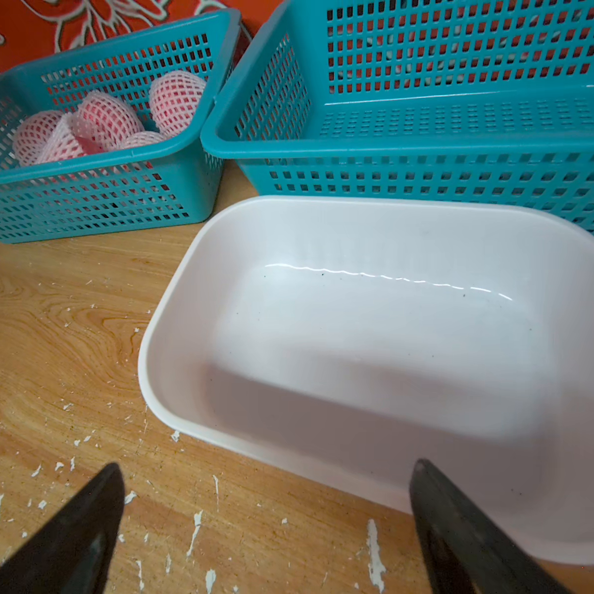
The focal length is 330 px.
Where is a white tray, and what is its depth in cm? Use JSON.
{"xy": [363, 337], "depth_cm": 24.1}
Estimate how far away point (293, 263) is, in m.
0.28
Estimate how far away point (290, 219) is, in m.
0.25
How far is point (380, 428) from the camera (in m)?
0.21
